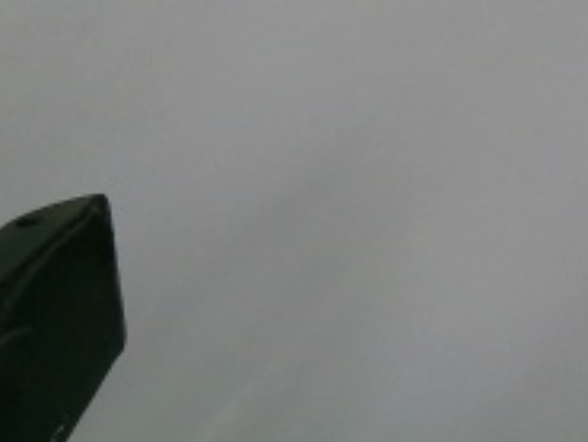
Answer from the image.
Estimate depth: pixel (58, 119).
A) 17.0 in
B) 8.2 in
B)
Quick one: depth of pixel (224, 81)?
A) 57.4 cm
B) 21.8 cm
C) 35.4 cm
B)
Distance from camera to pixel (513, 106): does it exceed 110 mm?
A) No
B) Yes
B)
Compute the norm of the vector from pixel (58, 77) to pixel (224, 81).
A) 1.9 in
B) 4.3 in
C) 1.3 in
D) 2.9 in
A)
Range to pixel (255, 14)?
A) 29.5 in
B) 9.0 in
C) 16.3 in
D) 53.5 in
B)
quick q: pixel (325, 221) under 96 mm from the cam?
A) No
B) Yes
A)
